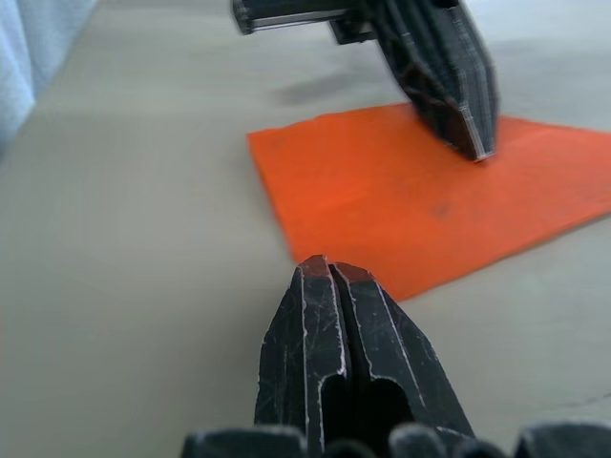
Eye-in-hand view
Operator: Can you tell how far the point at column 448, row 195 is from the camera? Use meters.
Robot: 0.123 m or so.
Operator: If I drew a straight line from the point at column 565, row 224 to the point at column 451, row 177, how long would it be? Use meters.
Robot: About 0.038 m.
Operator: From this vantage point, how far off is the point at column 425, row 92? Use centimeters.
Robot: The camera is 13.6 cm from the point at column 425, row 92.
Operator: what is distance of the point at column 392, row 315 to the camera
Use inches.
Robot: It's roughly 2.8 in from the lens.
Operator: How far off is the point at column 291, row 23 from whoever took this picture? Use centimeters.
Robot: Its depth is about 14.3 cm.
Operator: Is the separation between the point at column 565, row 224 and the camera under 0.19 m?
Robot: yes
